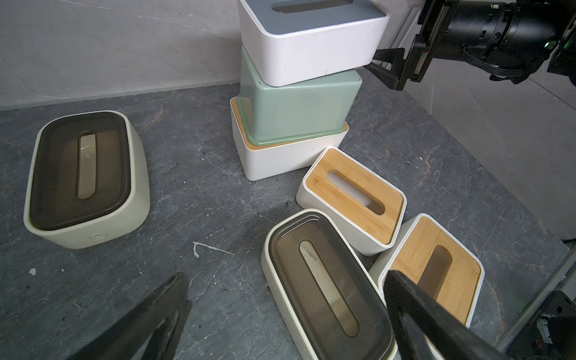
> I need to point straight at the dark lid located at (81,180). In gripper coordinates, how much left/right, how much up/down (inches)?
You'd move 11.4 in to the left and 2.0 in down.
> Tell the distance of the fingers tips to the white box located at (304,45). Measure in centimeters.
23.7 cm.
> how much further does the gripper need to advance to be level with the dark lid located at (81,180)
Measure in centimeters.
Around 18.6 cm forward.
